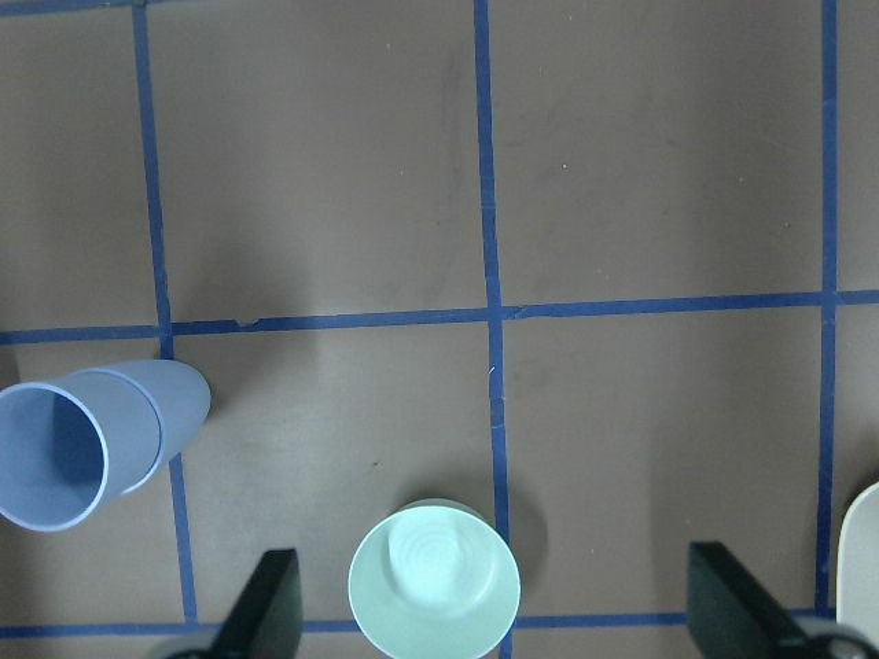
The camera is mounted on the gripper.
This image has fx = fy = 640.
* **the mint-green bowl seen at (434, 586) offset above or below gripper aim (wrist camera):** 17.4cm down
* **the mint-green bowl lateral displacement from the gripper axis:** 1.9cm to the left
